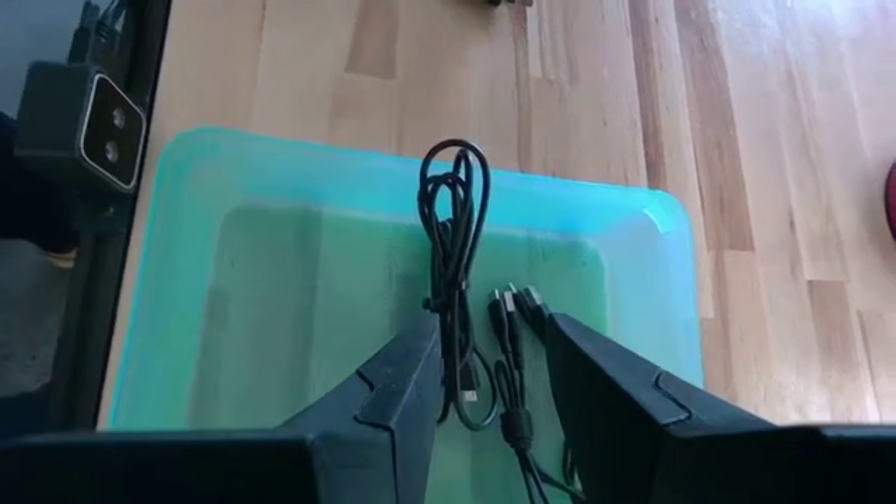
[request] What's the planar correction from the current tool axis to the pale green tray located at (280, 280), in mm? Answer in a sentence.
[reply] The in-plane displacement from the gripper axis to the pale green tray located at (280, 280) amounts to 106 millimeters left and 44 millimeters down.
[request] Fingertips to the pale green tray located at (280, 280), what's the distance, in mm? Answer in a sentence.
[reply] Measured at the fingertips, my distance to the pale green tray located at (280, 280) is 171 millimeters.
